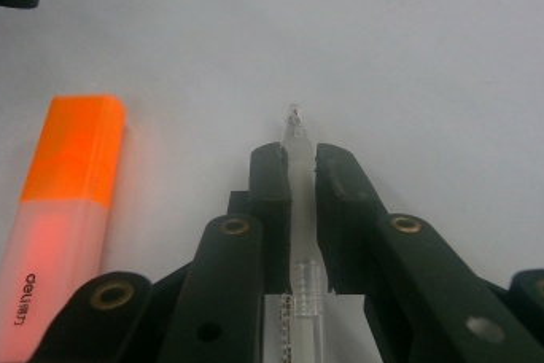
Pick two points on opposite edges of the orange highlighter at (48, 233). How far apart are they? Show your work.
Real span ≈ 2.4 cm
Edges: (14, 223), (101, 249)
Span in pixels = √((101 - 14)² + (249 - 223)²) = 91 px
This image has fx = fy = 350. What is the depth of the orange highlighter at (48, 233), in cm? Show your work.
Distance from the camera = focal length × real span / span in pixels = 350 × 2.4 / 91 = 9.2 cm
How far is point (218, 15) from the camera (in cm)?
16.2
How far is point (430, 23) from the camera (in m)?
0.159
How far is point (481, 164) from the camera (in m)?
0.124
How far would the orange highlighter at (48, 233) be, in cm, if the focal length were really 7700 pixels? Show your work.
Distance from the camera = focal length × real span / span in pixels = 7700 × 2.4 / 91 = 203.1 cm
